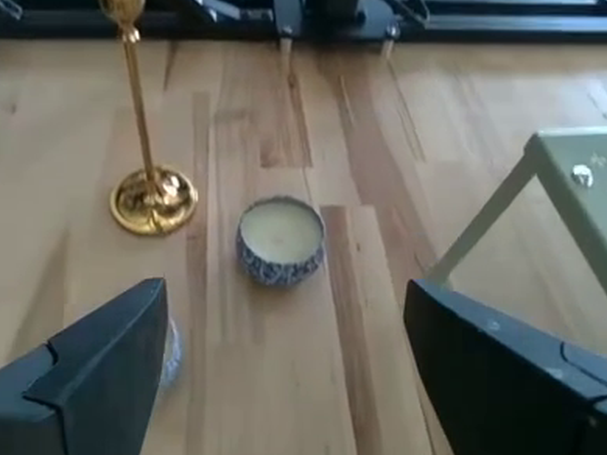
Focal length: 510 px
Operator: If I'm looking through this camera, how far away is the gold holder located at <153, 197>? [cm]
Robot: Maybe 38.1 cm.
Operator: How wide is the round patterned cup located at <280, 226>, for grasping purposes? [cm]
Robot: Just about 5.7 cm.
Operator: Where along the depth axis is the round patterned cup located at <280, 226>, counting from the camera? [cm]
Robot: It's about 34.8 cm away.
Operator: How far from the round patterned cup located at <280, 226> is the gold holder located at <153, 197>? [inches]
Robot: Approximately 4.0 in.
